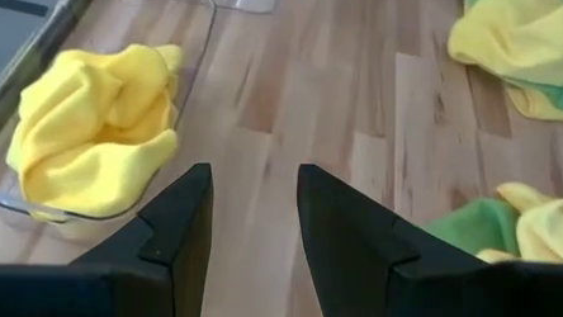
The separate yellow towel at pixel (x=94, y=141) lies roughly 0.262 m from the fingertips.
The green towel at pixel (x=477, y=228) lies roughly 0.362 m from the fingertips.
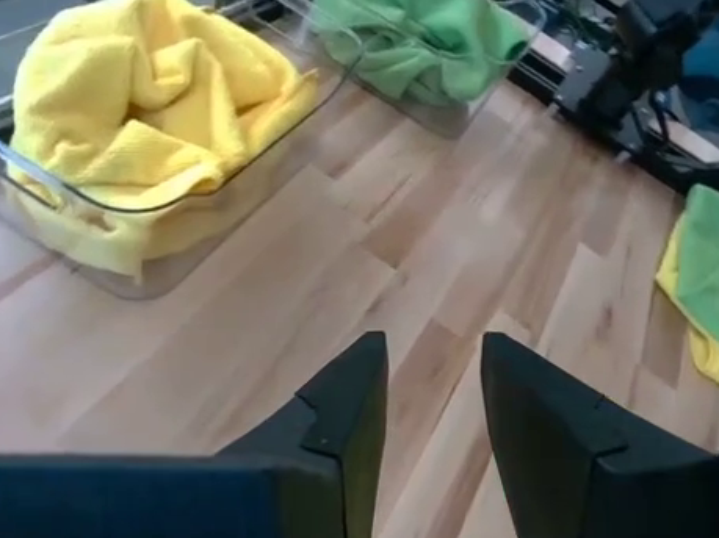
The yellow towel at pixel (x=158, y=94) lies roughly 0.271 m from the fingertips.
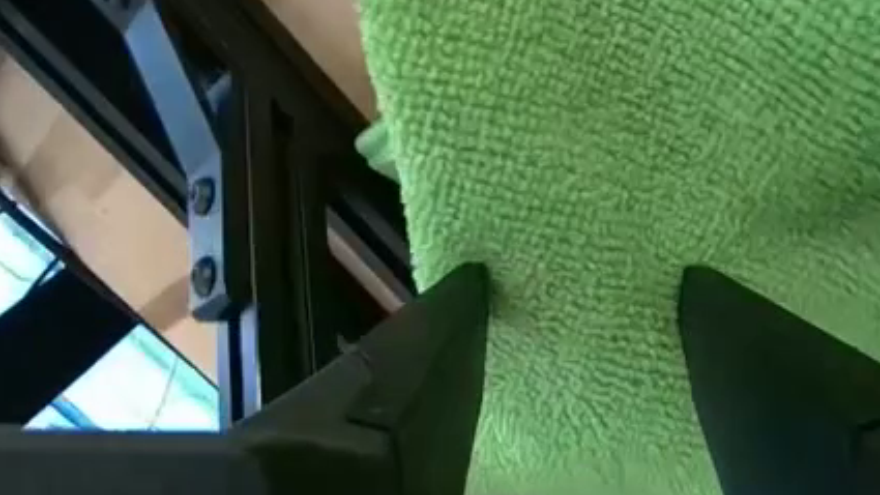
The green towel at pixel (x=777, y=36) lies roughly 0.050 m from the fingertips.
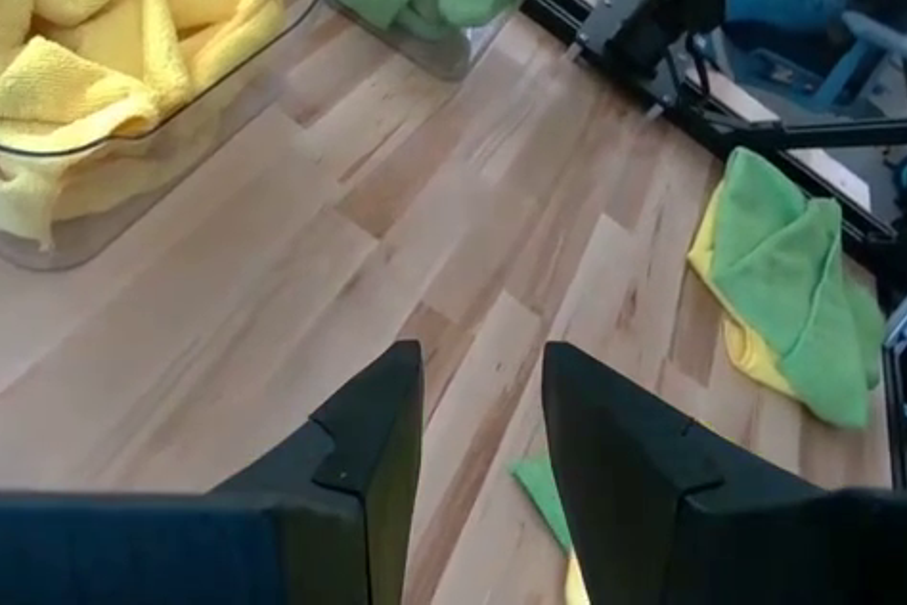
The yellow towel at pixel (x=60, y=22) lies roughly 0.284 m from the fingertips.
